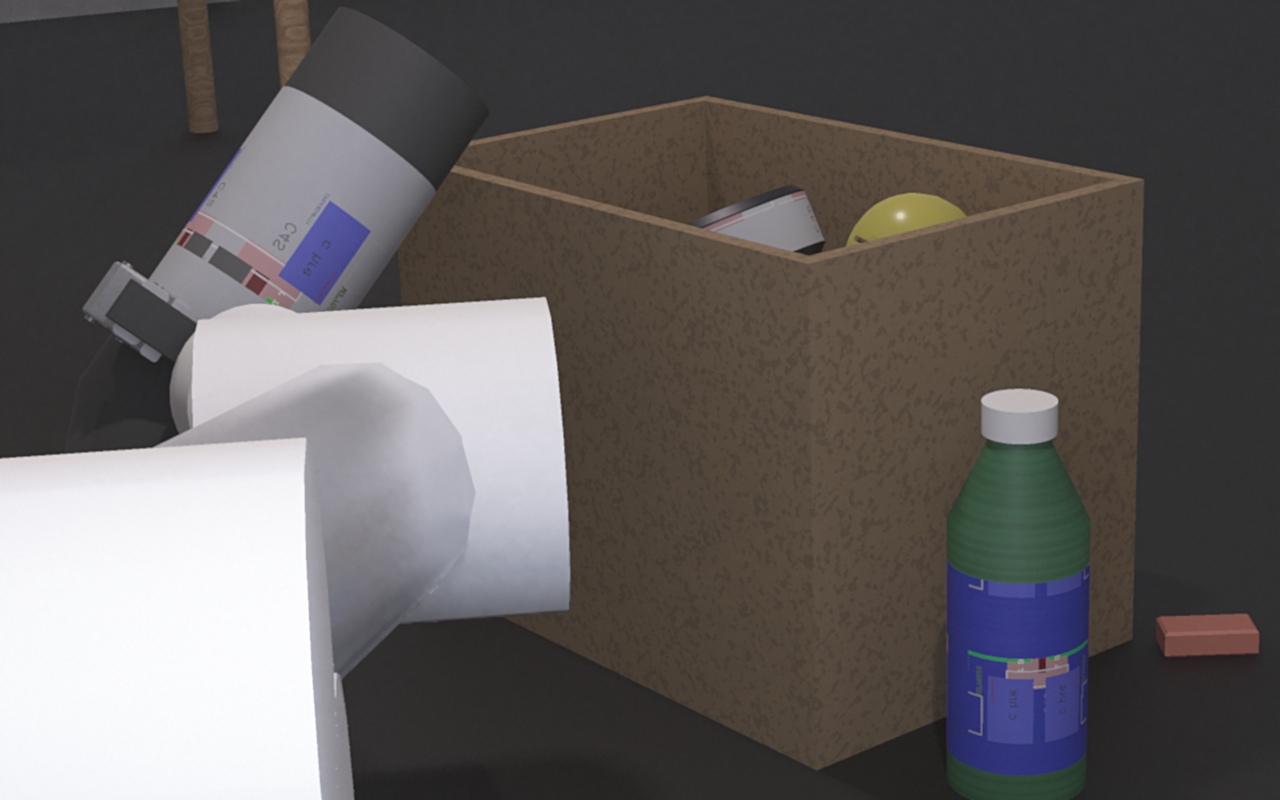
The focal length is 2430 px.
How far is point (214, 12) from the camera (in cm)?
315.0
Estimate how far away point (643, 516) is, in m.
1.083
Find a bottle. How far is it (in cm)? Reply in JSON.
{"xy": [1017, 612], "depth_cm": 95.9}
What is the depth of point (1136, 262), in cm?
108.3
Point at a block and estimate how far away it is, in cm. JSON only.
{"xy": [1207, 635], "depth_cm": 111.5}
